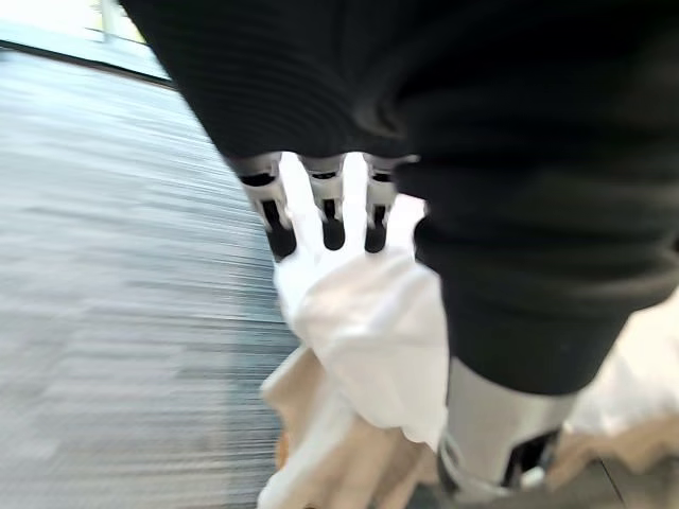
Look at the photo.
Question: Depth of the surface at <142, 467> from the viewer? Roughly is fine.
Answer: 23 in, roughly.

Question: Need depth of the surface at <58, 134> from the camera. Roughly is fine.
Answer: About 39 in from the camera.

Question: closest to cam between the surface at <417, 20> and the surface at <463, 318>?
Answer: The nearer one is the surface at <417, 20>.

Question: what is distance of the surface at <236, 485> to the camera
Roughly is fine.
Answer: Its depth is about 24 in.

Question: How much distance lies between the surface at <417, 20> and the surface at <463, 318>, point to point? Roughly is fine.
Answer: That's roughly 2 in.

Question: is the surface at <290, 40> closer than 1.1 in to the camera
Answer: no

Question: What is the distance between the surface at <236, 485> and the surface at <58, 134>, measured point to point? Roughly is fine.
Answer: About 45 in, straight-line.

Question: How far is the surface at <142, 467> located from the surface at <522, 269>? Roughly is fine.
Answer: Close to 30 in.

